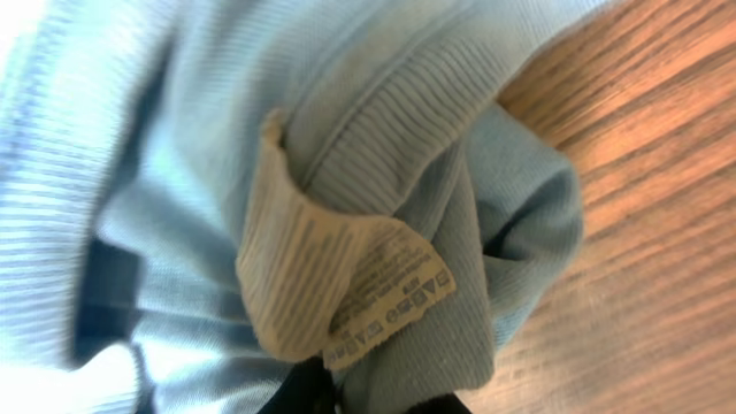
Q1. For this image, determine the depth of the surface at (492, 60). Report lengths in centimetres. No need to be exact.
A1. 8 centimetres

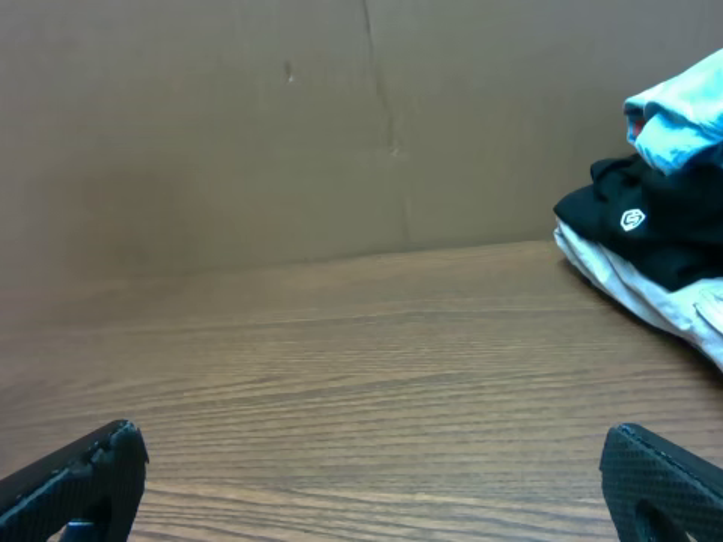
Q2. For this image, determine the depth of the surface at (56, 488). Report lengths in centimetres. No need to be exact.
A2. 7 centimetres

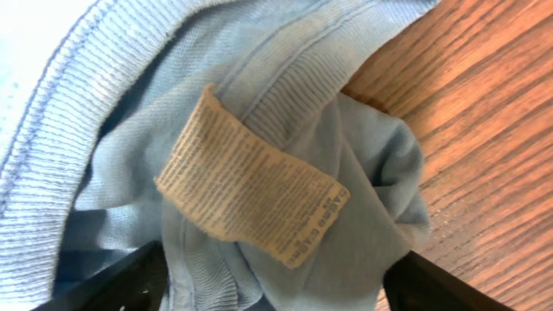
Q3. For this image, determine the depth of the surface at (505, 278). Report lengths in centimetres. No need to be exact.
A3. 12 centimetres

